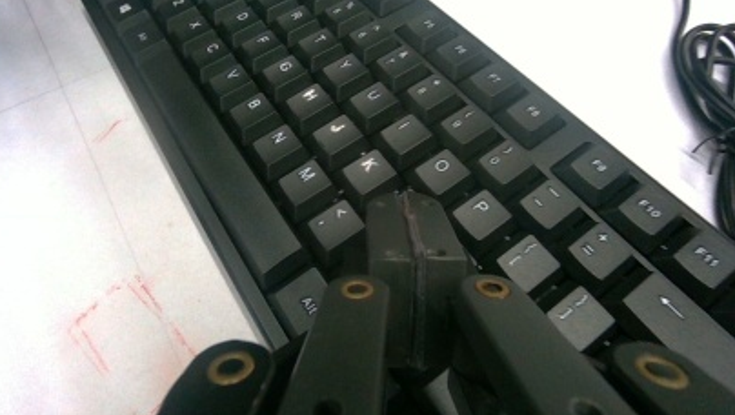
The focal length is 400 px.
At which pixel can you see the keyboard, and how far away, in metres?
[344, 102], 0.147 metres

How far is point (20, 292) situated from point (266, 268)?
0.09 meters

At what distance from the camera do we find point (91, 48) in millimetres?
189

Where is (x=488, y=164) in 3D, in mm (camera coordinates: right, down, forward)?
(40, -14, 130)

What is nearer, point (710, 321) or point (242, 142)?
point (710, 321)

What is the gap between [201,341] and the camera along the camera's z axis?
0.413 feet

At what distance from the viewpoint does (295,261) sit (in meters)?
0.12

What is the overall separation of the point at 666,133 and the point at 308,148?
0.474 ft

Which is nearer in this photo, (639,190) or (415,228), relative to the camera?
(415,228)

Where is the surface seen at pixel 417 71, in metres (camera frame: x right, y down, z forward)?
(0.019, -0.052, 0.151)

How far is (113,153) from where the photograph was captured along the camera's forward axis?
0.527 feet

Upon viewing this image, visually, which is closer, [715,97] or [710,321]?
[710,321]

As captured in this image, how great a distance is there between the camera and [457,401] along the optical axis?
3.06 inches

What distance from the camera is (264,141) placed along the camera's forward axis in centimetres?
13.8

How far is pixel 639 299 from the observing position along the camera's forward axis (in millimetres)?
109

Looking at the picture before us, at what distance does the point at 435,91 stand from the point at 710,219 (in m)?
0.11

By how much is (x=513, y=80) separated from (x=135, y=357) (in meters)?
0.16

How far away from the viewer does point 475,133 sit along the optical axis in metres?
0.14
